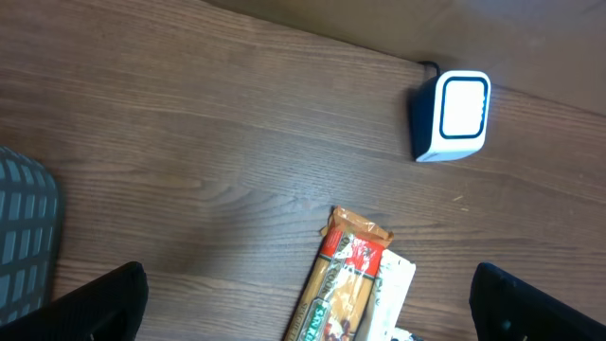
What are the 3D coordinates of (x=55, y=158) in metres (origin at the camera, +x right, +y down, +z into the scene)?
(-0.315, -0.017, 0.384)

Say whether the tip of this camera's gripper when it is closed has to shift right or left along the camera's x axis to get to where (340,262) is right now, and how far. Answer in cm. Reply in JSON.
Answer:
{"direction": "right", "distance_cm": 4.9}

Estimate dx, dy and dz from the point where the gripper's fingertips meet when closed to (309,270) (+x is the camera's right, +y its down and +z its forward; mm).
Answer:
(7, 105, 338)

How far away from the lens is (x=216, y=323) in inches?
15.72

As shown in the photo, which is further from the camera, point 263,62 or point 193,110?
point 263,62

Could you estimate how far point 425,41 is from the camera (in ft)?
1.515

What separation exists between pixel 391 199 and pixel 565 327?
42.4 centimetres

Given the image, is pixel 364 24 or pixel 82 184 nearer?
pixel 82 184

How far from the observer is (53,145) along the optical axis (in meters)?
0.385

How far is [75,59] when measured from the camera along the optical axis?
1.323 ft

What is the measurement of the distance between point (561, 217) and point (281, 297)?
1.672 ft

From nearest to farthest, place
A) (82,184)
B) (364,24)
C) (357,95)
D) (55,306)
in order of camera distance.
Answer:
1. (55,306)
2. (82,184)
3. (364,24)
4. (357,95)

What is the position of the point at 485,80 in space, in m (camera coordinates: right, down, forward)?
(0.252, -0.129, 0.427)

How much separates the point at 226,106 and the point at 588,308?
690mm

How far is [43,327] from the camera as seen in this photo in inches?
2.43

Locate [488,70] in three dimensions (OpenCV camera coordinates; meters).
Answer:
(0.303, -0.168, 0.505)

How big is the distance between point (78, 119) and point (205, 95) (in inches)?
6.47

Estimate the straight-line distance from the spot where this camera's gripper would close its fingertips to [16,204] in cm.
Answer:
31.7

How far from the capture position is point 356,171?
46.7cm

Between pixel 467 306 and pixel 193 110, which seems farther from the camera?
pixel 467 306

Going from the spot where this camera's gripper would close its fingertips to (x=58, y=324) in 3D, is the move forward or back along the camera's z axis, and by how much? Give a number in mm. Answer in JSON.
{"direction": "back", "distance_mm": 31}

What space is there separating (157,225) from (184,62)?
228 millimetres

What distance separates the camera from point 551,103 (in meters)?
0.565

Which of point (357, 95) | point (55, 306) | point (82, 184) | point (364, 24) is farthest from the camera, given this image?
point (357, 95)

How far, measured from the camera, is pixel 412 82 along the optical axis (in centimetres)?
50.8

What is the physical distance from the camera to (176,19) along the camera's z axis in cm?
43.9

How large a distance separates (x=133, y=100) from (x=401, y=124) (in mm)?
394
